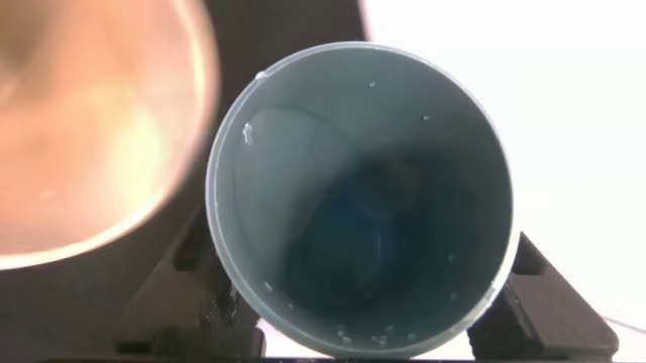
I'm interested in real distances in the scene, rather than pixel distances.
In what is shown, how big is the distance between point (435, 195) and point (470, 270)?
0.031 m

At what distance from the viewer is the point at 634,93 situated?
34.4cm

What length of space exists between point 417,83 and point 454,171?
28 millimetres

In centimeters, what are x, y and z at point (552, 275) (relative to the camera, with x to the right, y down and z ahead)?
(5.7, 2.2, 7.9)

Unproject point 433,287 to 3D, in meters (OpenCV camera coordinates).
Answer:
(0.032, 0.029, 0.093)

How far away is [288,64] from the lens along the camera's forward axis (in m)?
0.078

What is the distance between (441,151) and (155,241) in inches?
7.28

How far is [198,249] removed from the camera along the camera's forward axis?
3.40 inches

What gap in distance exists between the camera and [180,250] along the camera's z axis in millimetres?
85

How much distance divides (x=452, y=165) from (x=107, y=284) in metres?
0.196

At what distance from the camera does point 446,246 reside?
99 millimetres

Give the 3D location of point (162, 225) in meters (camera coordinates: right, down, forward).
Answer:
(-0.102, 0.026, 0.210)

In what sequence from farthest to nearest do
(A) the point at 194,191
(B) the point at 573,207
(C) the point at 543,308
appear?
(B) the point at 573,207 → (A) the point at 194,191 → (C) the point at 543,308

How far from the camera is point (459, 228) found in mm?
94

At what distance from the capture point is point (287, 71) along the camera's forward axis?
0.080m

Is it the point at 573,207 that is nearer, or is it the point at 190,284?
the point at 190,284

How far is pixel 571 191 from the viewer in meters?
0.373

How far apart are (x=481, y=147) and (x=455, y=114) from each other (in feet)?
0.036

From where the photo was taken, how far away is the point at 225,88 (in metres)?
0.234

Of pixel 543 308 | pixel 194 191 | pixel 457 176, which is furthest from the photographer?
pixel 194 191

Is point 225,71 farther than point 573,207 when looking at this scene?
No

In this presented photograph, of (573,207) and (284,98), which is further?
(573,207)

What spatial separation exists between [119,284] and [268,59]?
0.193 meters
